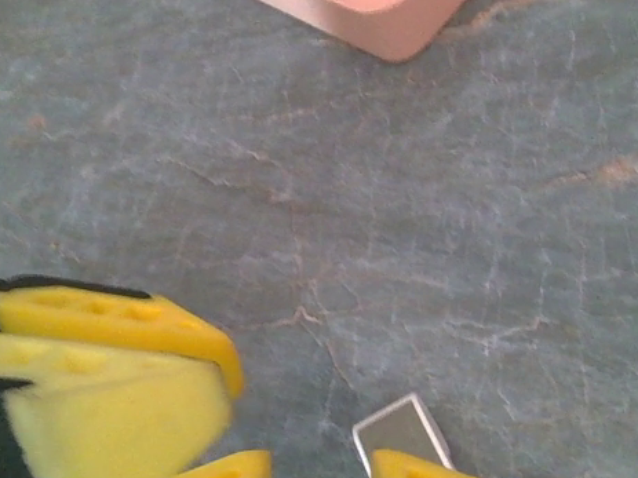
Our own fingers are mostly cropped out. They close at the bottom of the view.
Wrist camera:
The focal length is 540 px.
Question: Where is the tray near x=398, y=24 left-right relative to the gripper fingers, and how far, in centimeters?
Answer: 3.7 to the right

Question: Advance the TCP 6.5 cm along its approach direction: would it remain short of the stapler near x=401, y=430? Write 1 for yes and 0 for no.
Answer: 1

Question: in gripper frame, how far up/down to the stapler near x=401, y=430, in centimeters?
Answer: 7.7 down

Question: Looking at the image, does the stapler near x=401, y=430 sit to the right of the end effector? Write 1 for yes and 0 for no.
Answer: 1

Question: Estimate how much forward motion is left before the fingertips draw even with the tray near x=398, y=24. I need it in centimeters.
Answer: 21.6

